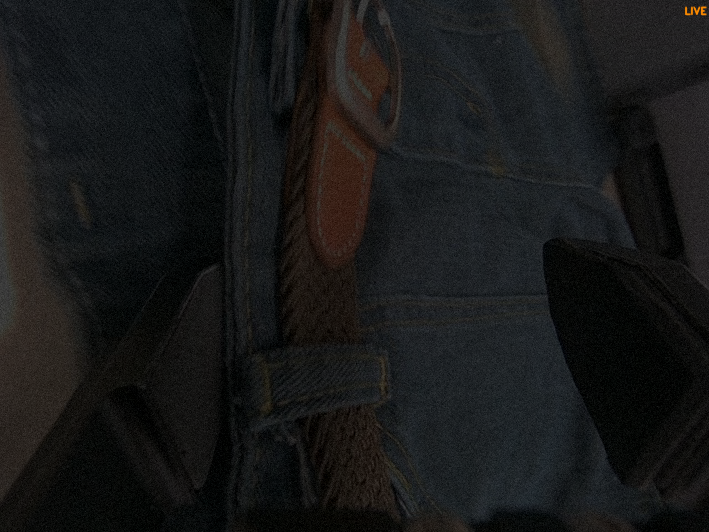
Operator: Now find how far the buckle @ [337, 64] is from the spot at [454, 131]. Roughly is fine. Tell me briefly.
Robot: Just about 0.09 m.
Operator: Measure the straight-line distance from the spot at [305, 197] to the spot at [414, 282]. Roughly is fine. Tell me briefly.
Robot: It comes to 0.06 m.
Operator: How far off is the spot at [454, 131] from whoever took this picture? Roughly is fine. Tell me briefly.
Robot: The spot at [454, 131] sits about 0.18 m away.
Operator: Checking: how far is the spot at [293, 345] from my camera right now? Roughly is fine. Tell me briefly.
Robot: Close to 0.09 m.
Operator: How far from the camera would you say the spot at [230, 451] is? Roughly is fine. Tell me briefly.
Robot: I'd estimate 0.08 m.
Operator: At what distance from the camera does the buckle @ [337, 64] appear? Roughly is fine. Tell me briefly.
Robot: Approximately 0.09 m.
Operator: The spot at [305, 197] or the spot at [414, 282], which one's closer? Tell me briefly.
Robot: That would be the spot at [305, 197].
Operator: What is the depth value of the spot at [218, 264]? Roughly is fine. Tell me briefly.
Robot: Estimated at 0.08 m.
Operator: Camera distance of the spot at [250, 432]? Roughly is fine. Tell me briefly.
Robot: I'd estimate 0.08 m.
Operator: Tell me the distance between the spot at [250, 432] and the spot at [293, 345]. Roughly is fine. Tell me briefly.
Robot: approx 0.02 m
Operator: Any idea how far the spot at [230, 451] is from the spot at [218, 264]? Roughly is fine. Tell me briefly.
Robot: I get 0.04 m.
